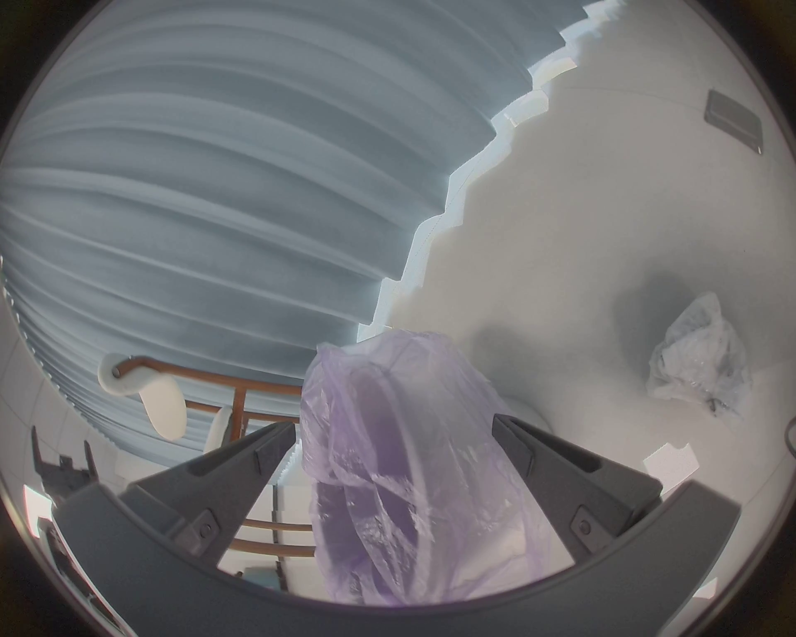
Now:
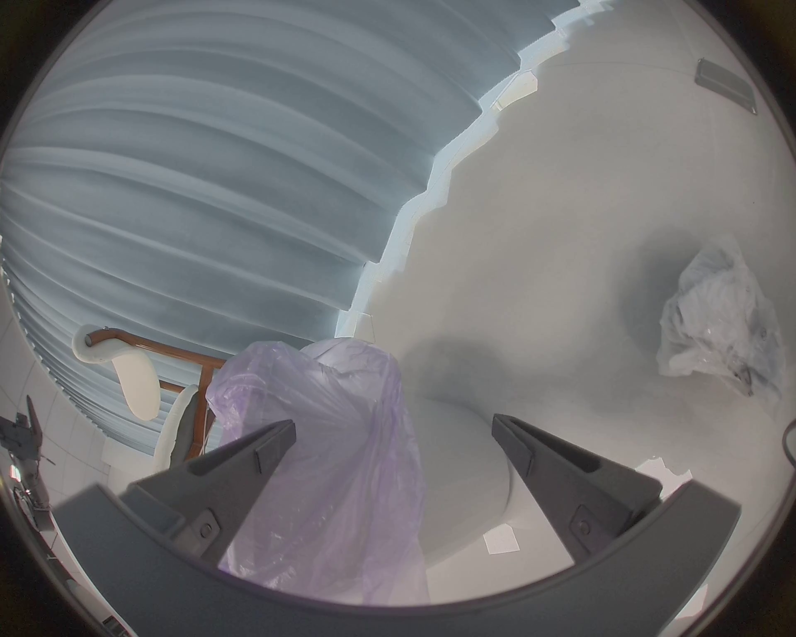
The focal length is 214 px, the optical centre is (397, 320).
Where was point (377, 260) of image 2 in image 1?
[397, 278]
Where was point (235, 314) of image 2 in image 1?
[259, 332]
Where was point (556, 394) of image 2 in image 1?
[570, 407]
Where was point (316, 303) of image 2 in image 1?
[338, 319]
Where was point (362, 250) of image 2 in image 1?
[383, 269]
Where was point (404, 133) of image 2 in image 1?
[420, 154]
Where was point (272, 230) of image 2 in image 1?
[293, 251]
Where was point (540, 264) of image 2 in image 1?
[558, 297]
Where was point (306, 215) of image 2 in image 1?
[330, 238]
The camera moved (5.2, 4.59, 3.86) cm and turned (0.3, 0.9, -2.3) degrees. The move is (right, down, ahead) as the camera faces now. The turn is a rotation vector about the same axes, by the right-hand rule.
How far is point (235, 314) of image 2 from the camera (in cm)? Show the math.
Same point in image 1: (259, 332)
Lens distortion: too large to triangulate
Depth ≈ 59.4 cm
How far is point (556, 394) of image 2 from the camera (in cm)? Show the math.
Same point in image 1: (570, 407)
Lens distortion: too large to triangulate
Depth ≈ 17.3 cm
